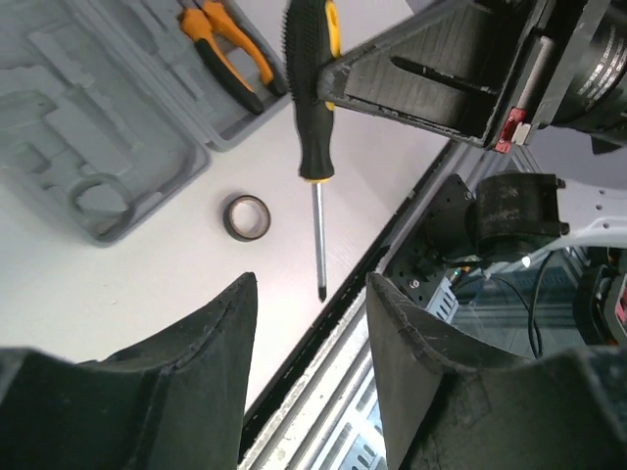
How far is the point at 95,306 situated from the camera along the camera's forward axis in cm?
27.8

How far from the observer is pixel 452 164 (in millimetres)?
538

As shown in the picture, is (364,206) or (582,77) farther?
(364,206)

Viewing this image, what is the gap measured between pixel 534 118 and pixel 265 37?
1.070 feet

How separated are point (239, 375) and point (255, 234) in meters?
0.245

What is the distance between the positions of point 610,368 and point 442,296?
1.554 feet

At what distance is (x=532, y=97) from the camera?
16.8 cm

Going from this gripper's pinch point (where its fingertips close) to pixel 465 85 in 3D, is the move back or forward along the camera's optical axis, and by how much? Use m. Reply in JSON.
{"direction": "forward", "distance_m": 0.027}

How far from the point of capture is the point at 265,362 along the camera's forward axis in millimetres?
342

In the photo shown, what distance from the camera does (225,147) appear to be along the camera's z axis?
334mm

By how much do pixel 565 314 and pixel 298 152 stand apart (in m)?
0.664

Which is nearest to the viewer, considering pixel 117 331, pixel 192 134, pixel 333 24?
pixel 333 24

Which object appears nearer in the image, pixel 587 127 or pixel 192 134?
pixel 587 127

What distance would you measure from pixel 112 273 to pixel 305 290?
0.565 ft

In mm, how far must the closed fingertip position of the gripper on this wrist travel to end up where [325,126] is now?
78

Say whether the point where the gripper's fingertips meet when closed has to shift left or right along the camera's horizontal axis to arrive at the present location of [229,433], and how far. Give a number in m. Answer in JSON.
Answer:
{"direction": "left", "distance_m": 0.021}

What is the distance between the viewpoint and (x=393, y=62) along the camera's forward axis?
0.171 meters

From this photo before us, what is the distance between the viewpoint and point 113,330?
0.281m

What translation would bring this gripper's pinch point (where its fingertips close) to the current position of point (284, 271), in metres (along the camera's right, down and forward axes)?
(-0.029, 0.016, 0.220)

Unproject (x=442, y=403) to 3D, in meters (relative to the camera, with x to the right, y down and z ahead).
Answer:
(0.020, 0.027, 0.060)

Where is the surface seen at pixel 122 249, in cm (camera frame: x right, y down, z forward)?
(-15.0, 1.0, 29.5)

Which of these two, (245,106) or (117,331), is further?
(245,106)

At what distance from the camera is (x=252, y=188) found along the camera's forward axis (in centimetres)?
36.6

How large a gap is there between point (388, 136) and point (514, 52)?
0.327 meters

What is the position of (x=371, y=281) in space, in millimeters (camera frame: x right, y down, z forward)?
(20, 16, 135)

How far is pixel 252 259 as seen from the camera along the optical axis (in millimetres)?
353

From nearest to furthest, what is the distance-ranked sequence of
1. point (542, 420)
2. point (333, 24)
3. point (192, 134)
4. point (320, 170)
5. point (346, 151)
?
point (542, 420) < point (333, 24) < point (320, 170) < point (192, 134) < point (346, 151)
